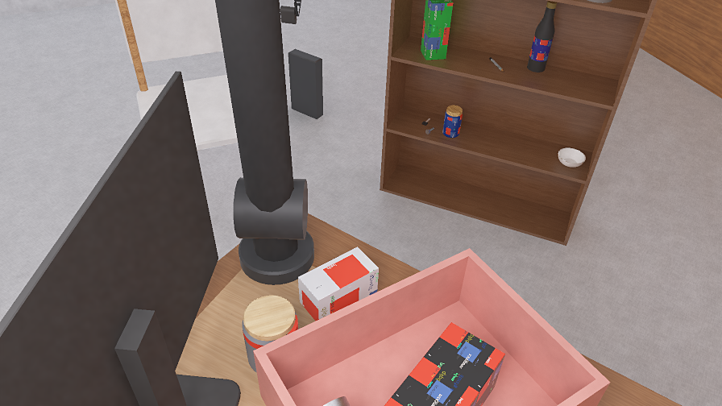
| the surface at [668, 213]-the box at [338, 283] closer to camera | The box at [338, 283] |
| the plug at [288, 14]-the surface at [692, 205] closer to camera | The plug at [288, 14] |
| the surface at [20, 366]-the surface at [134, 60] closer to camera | The surface at [20, 366] |
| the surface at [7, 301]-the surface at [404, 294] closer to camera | The surface at [404, 294] |
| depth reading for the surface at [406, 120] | 7 ft |
